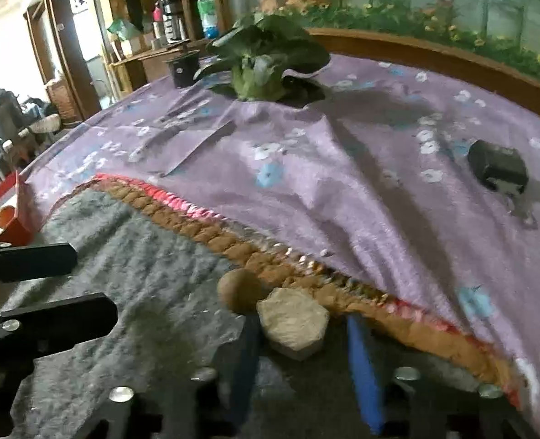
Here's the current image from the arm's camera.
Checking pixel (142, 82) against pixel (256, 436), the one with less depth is pixel (256, 436).
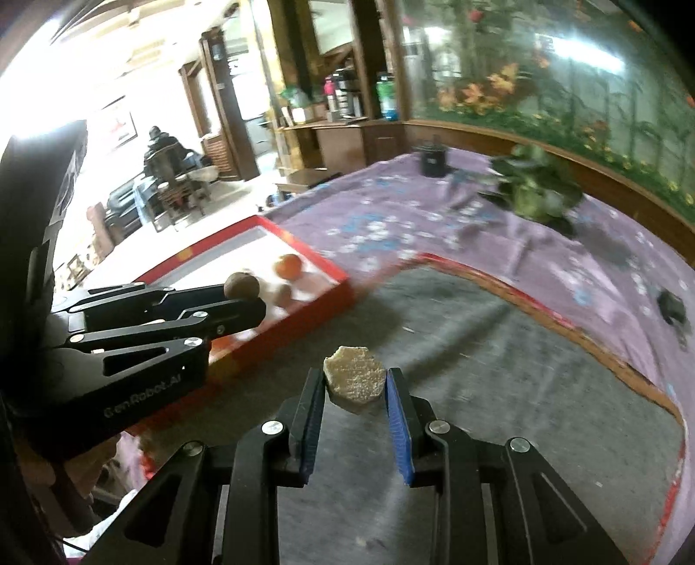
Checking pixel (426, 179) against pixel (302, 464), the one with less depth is pixel (302, 464).
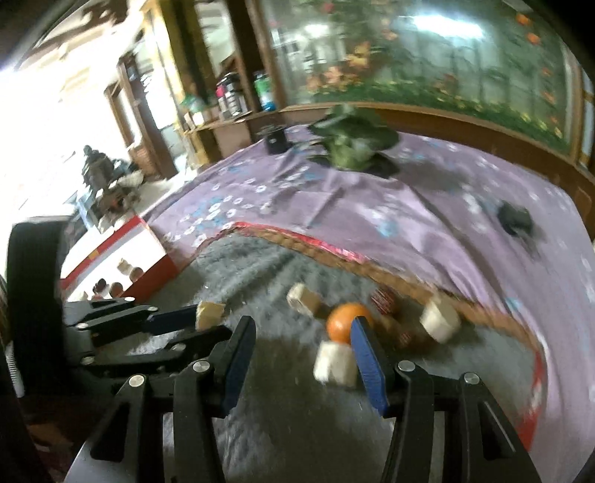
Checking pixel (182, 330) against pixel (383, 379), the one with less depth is pixel (383, 379).
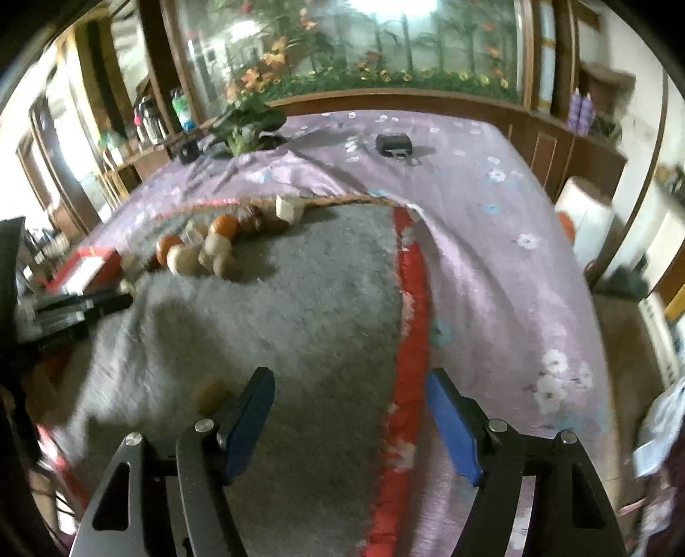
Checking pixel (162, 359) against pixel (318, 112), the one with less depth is pixel (162, 359).
